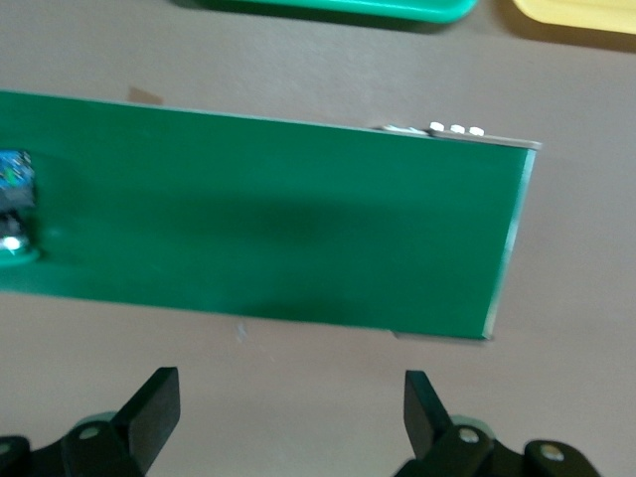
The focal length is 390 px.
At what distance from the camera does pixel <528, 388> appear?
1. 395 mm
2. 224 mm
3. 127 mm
1

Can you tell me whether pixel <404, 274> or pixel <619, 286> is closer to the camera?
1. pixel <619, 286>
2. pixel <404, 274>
2

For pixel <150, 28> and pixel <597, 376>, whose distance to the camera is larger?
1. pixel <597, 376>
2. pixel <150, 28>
1

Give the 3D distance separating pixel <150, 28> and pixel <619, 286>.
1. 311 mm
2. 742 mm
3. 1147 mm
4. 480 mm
4

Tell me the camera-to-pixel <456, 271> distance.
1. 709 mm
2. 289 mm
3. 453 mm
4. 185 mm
2

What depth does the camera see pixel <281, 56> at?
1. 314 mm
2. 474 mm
1

